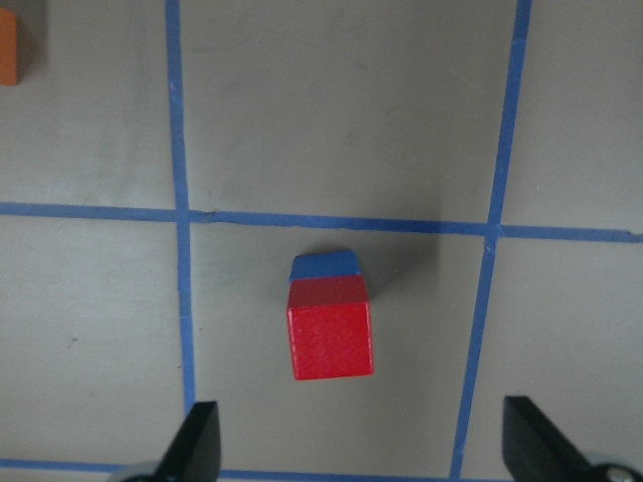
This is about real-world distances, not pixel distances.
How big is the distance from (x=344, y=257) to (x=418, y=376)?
0.128m

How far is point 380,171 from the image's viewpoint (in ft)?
1.135

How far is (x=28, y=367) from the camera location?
390 mm

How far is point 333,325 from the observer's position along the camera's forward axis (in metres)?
0.274

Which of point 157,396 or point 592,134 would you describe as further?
point 157,396

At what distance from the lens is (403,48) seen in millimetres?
322

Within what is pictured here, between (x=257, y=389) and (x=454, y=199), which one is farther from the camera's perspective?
(x=257, y=389)

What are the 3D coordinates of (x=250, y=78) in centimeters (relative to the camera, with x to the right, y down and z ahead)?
(-5.4, -11.2, 32.8)

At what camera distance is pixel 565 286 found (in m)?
0.371

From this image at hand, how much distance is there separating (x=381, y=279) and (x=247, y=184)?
5.04 inches

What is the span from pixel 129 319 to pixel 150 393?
0.070 metres

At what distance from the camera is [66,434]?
0.409 metres

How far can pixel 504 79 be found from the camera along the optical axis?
1.076 ft

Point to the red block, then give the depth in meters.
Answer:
[332, 339], 0.276 meters

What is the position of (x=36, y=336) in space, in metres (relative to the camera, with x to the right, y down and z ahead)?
(-0.240, 0.082, 0.382)

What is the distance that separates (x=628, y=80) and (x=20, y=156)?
444 millimetres

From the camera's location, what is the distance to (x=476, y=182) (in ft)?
1.142

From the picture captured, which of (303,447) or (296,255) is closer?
(296,255)
